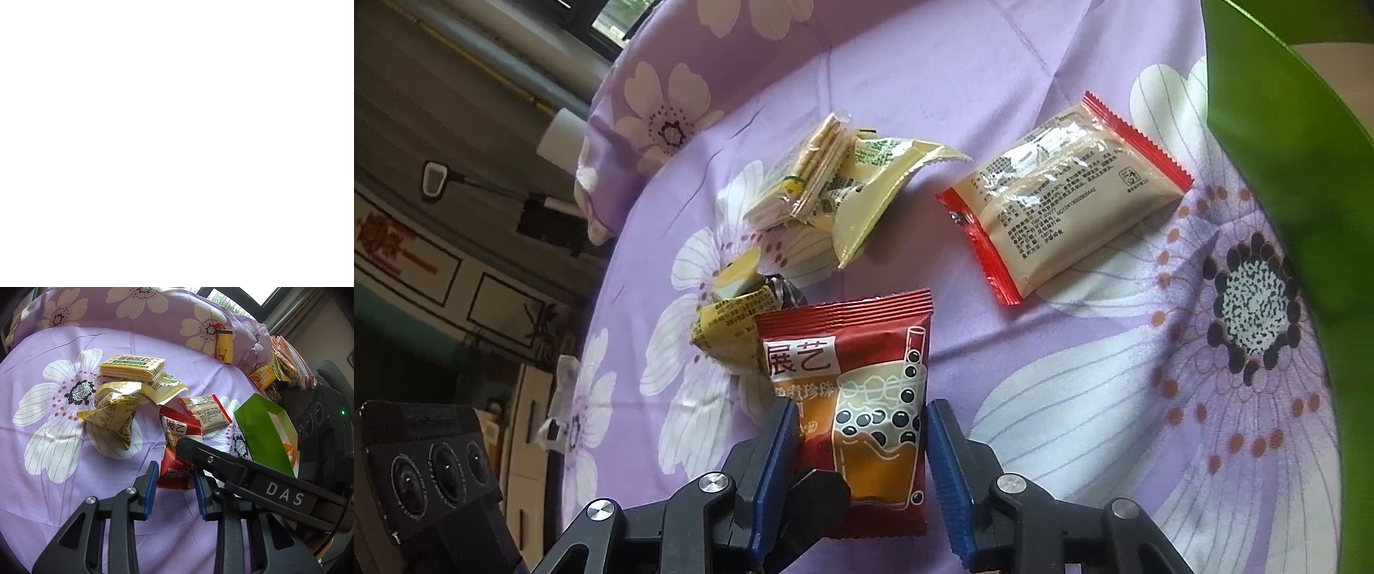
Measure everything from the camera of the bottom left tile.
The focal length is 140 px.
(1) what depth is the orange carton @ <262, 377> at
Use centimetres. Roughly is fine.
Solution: 49 centimetres
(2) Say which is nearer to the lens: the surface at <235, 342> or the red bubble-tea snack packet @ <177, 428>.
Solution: The red bubble-tea snack packet @ <177, 428>
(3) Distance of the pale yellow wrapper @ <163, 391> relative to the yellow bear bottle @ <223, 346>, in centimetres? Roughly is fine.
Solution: 40 centimetres
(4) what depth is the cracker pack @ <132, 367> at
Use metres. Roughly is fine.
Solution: 0.17 metres
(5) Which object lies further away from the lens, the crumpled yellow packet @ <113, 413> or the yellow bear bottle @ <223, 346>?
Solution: The yellow bear bottle
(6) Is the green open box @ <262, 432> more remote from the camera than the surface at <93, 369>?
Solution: Yes
